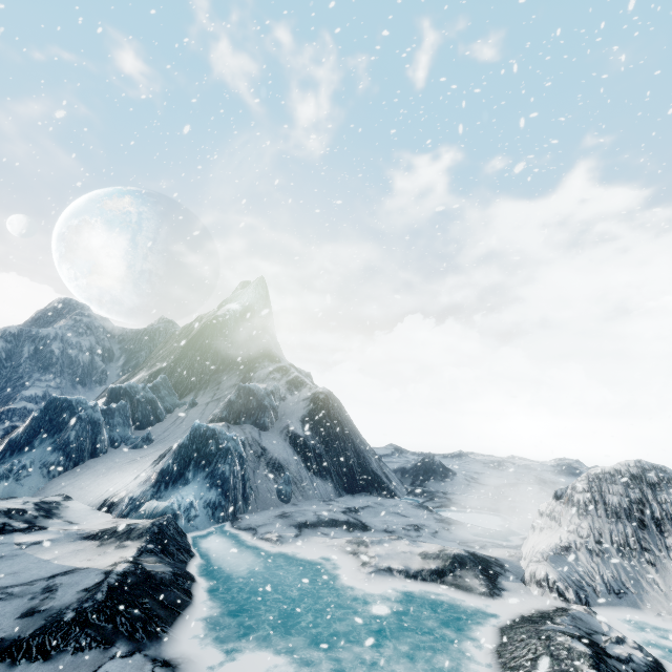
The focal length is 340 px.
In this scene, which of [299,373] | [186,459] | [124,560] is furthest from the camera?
[299,373]

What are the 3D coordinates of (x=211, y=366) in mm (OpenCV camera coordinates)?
(-17486, 4353, 47219)

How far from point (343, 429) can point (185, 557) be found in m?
22.6

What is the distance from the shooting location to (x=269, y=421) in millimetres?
33656

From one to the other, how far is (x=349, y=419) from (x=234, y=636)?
29854mm

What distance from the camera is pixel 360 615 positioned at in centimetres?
1147

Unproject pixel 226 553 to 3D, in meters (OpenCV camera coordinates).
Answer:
(-5.45, 10.83, 16.70)

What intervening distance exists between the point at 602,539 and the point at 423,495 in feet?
67.9

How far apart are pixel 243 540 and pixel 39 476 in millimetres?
17950

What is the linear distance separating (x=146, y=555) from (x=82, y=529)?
18.6 ft

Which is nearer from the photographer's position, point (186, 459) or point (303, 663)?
point (303, 663)

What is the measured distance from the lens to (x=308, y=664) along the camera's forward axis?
8977 millimetres

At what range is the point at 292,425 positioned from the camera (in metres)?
34.0

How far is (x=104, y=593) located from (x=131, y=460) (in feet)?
68.9

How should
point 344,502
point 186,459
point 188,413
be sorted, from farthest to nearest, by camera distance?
point 188,413
point 344,502
point 186,459

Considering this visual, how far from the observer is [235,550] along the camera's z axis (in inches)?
674

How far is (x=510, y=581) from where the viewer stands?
1412cm

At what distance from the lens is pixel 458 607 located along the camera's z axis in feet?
40.5

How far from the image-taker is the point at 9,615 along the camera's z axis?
9148 mm

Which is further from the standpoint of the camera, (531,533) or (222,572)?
(531,533)

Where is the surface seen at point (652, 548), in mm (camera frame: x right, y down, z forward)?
(13640, 9161, 14477)

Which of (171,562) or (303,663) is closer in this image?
(303,663)

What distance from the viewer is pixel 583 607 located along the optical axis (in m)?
12.2
